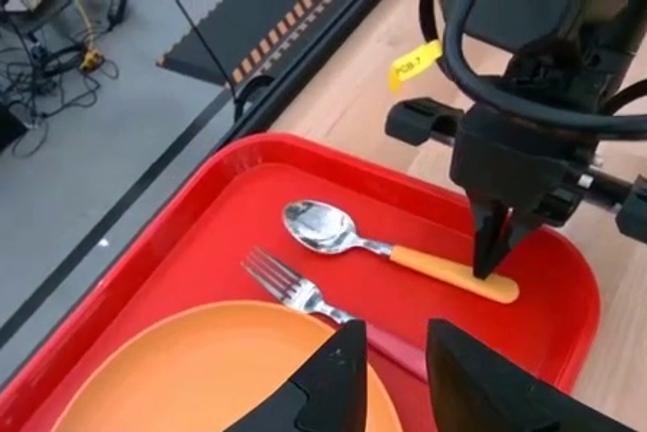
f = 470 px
Suppose the lens faces south horizontally: is the orange handle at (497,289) more to the east or west of the image centre?

West

Relative to the gripper in the camera image, which side does the orange handle occupy, left or right?

Right

